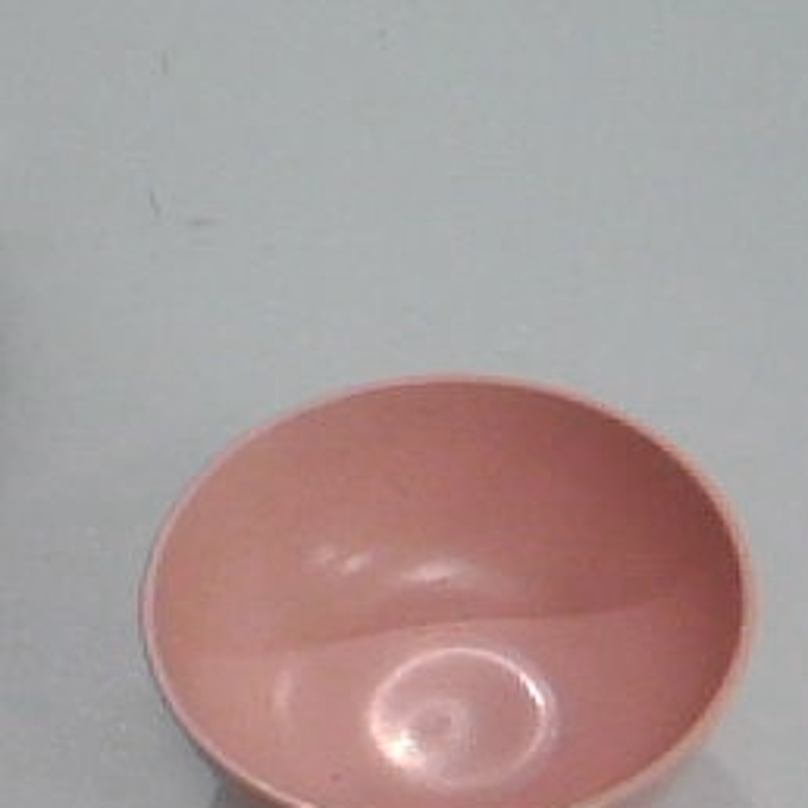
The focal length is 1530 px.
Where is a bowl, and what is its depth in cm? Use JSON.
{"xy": [452, 606], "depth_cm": 40.7}
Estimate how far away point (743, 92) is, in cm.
58.5
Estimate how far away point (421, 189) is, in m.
0.557
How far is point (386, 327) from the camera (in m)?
0.506
